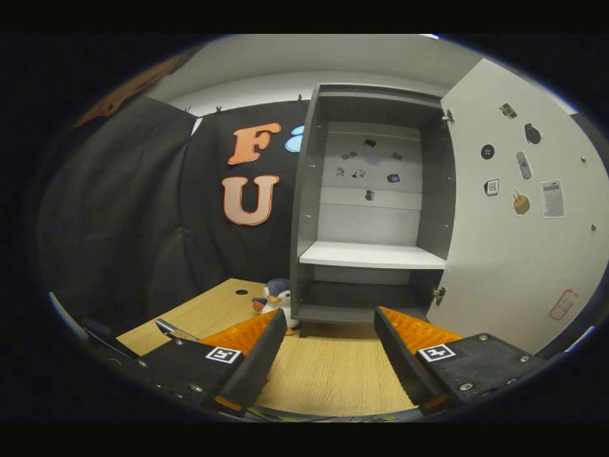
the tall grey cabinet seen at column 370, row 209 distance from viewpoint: 42.4 cm
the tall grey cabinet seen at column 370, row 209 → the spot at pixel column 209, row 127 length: 79.1 cm
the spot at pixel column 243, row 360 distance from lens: 6.8 cm
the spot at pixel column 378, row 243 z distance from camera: 42.7 cm
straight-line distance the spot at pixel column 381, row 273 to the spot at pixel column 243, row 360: 43.6 cm
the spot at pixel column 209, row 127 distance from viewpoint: 71.6 cm
